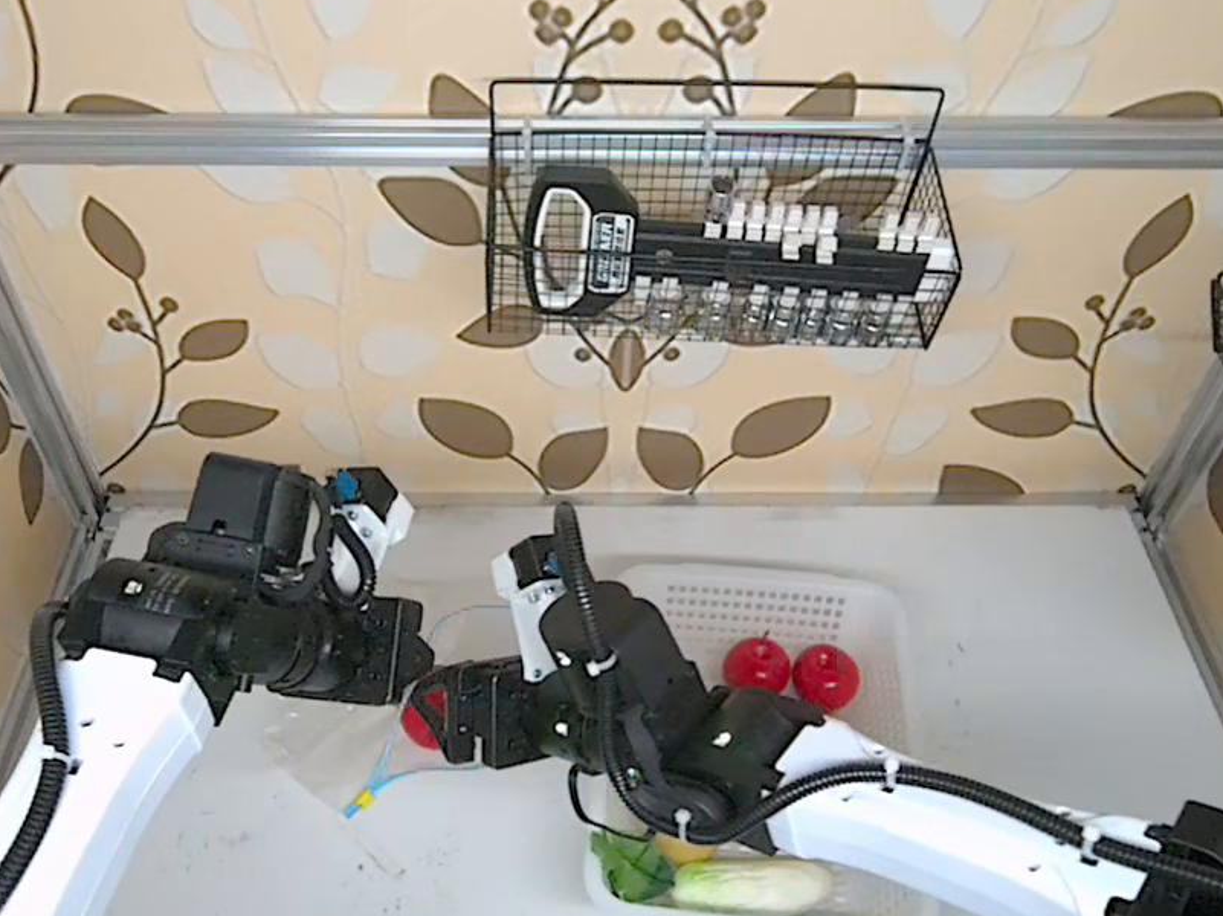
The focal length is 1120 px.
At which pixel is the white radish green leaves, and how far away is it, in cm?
(632, 872), 87.6 cm
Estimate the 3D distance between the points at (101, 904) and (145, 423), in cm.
82.2
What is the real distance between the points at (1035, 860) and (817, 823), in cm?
10.2
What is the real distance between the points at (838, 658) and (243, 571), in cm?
62.5
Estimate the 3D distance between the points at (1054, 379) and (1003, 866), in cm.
78.2
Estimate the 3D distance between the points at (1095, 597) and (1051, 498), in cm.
15.6
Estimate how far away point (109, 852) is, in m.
0.478
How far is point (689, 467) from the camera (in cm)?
124.0
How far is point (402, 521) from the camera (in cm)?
72.5
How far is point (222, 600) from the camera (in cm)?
52.8
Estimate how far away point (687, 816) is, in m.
0.599
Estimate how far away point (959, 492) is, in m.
1.257
